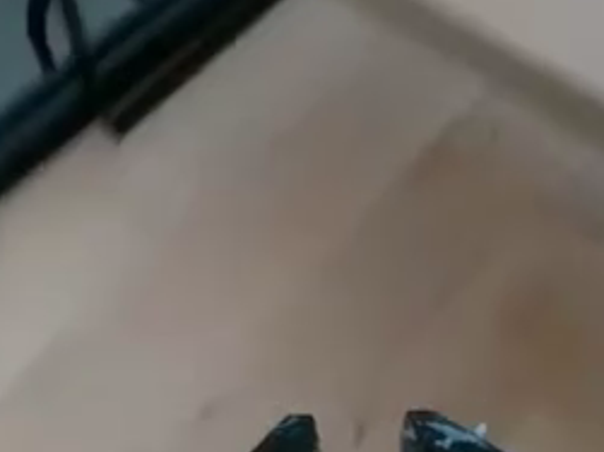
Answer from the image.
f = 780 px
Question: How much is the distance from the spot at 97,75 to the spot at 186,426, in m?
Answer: 0.15 m

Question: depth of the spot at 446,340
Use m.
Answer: 0.27 m

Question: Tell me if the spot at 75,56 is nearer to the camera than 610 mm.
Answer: yes

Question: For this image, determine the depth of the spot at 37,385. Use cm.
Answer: 27 cm

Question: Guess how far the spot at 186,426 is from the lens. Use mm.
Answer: 257 mm

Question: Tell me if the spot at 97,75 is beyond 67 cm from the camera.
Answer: no

